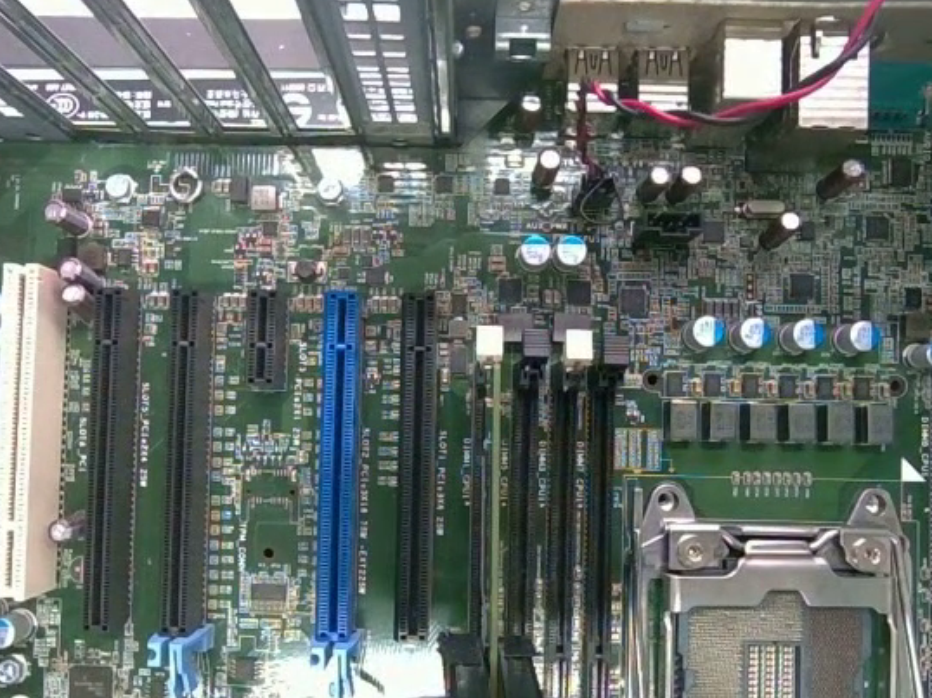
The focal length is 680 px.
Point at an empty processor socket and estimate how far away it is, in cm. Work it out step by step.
Location: (766, 657)
Opposite edges: (640, 627), (897, 641)
Apparent span = sqrt((897 - 640)**2 + (641 - 627)**2) = 257 px
Actual span ~ 6.6 cm
Distance = focal length * actual span / apparent span = 680 * 6.6 / 257 = 17.5 cm
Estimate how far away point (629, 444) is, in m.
0.184
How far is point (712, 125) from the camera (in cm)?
17.3
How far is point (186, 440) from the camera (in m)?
0.180
